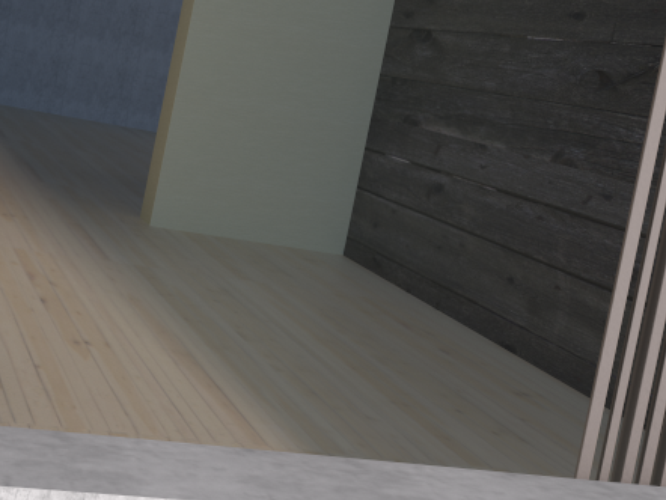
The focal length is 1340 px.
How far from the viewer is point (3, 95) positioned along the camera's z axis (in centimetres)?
995

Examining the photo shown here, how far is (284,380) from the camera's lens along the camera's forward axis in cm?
305

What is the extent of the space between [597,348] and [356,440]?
1077mm

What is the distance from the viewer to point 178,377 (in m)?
2.89

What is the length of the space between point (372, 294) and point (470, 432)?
164 cm

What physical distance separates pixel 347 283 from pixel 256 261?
0.34 m

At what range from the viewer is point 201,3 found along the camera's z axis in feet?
16.4

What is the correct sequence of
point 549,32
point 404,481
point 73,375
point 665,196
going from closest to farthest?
point 404,481
point 665,196
point 73,375
point 549,32

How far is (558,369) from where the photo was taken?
3.69 meters

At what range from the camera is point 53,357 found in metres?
2.84

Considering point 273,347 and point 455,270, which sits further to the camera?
point 455,270

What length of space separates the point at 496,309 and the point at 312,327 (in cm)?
65

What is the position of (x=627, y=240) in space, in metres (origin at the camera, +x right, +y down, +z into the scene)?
(0.37, -0.01, 1.67)

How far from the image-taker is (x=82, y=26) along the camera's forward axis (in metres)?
10.0

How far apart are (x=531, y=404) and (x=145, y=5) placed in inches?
293

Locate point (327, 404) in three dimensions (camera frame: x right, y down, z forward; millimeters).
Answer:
(-10, 328, 2910)

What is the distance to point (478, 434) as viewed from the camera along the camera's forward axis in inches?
114

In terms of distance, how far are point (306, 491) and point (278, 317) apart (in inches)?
93.4

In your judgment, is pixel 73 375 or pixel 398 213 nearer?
pixel 73 375

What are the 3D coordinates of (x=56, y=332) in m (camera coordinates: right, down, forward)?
(-0.62, 0.18, 3.08)

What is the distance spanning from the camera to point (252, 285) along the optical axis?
4225 millimetres

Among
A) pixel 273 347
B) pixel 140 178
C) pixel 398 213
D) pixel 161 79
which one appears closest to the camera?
pixel 273 347

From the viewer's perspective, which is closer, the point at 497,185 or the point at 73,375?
the point at 73,375
